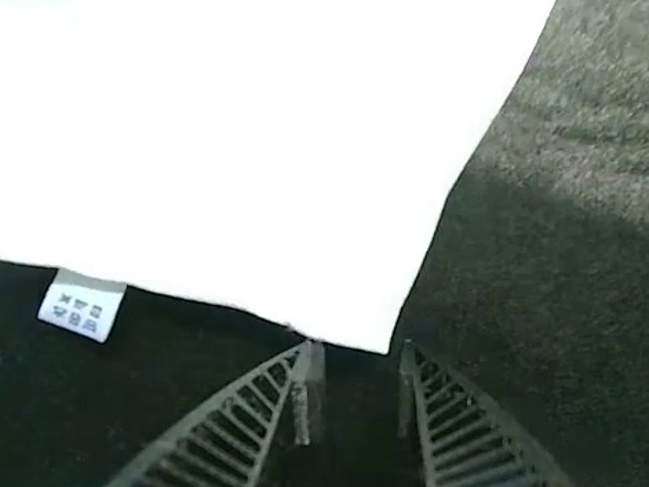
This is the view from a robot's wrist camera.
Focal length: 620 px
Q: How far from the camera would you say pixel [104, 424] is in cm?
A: 15.3
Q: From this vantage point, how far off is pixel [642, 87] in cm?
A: 15.1
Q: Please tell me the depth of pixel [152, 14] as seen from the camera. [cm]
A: 15.0
